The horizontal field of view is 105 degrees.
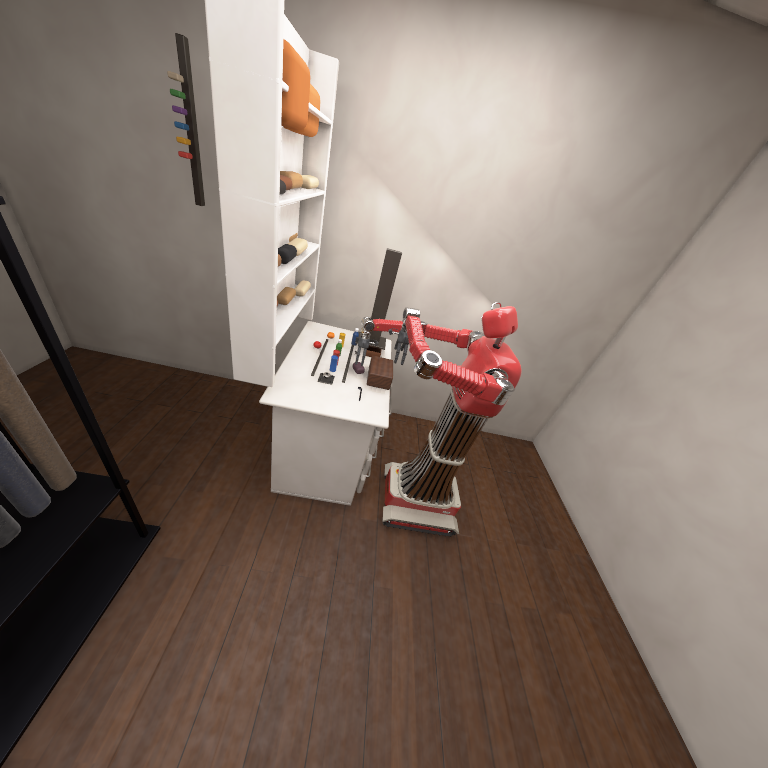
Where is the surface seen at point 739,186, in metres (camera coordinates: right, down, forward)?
(2.212, -1.229, 1.819)

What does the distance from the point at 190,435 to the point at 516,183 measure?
9.639ft

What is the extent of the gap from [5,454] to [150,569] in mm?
942

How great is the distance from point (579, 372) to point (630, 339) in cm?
47.4

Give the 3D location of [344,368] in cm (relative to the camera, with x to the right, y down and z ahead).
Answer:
(-25.8, -10.1, 191.0)

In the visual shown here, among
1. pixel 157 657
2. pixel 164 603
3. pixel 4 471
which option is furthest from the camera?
pixel 164 603

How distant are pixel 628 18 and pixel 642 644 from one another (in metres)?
3.49

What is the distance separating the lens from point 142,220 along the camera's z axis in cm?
209.7

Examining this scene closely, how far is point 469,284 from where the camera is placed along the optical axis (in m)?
2.27

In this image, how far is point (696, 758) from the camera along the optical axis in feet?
4.83

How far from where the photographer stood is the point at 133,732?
115.6cm

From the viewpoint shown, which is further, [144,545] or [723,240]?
[723,240]

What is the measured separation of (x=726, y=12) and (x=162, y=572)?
13.367 ft

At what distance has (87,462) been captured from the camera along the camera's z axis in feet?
6.34

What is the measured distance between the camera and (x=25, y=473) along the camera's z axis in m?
1.09

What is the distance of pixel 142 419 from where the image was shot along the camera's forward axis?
2291 mm

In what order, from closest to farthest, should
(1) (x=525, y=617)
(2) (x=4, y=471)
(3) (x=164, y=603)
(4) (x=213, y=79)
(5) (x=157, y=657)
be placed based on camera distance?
1. (4) (x=213, y=79)
2. (2) (x=4, y=471)
3. (5) (x=157, y=657)
4. (3) (x=164, y=603)
5. (1) (x=525, y=617)

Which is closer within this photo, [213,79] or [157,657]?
[213,79]

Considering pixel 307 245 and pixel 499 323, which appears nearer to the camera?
pixel 499 323

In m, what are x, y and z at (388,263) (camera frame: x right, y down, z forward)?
(0.029, -0.764, 1.854)

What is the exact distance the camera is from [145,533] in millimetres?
1649

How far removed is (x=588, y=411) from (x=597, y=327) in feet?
2.39

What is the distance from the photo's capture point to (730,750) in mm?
1367
